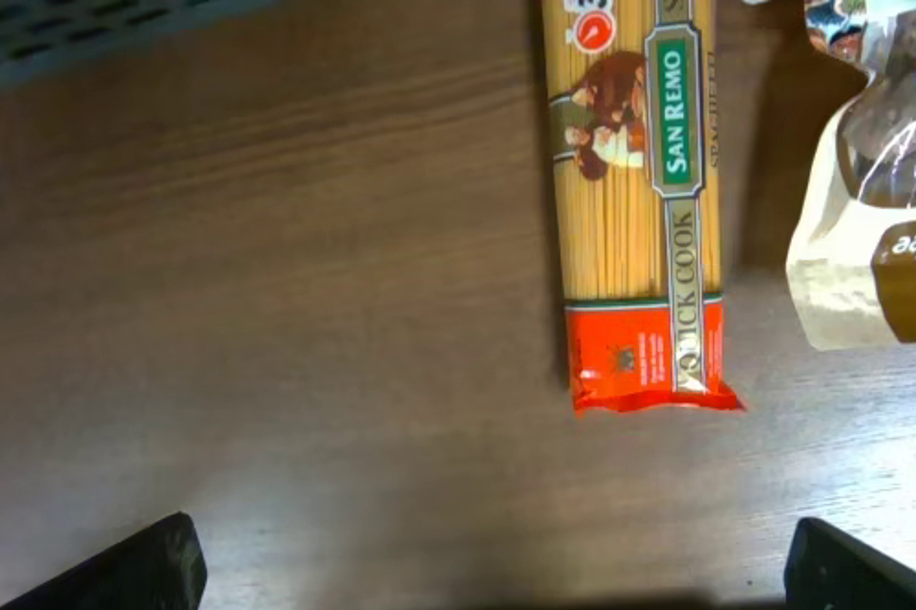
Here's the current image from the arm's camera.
Prompt: how far till the fingertips are even with the packet at (631, 46)
Measure in mm.
Response: 242 millimetres

Prompt: Say the move that gets the fingers lined up with the packet at (631, 46). Measure in mm.
Response: 63 millimetres right, 76 millimetres up

